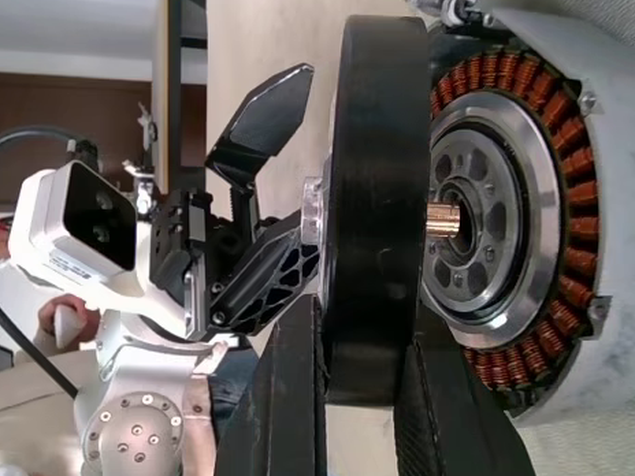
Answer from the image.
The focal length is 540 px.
Query: The spoked rotor at (378, 211) closer than the motor housing at (602, 216)? Answer yes or no.
Result: yes
Query: I want to know how far the spot at pixel (535, 257) is from the camera. Use cm.
Result: About 11 centimeters from the camera.
Query: The spot at pixel (602, 82) and the motor housing at (602, 216): distance, in cm?
Result: It comes to 3 centimeters.
Query: Tell me: the spot at pixel (288, 249) or the spot at pixel (602, 82), which is nearer the camera?
Result: I'd say the spot at pixel (602, 82).
Query: Give the depth of the spot at pixel (51, 201) relative to the camera. Use cm.
Result: It's 20 centimeters away.
Query: Give me the range from the camera to the spot at pixel (445, 296). Use cm.
Result: About 14 centimeters.
Query: Check if the spot at pixel (539, 77) is closer to camera than the spot at pixel (412, 41). Answer yes or no.
Result: no
Query: Could you tell me how far apart the spoked rotor at (378, 211) and the spot at pixel (535, 257) really are, in cm?
Result: Approximately 5 centimeters.
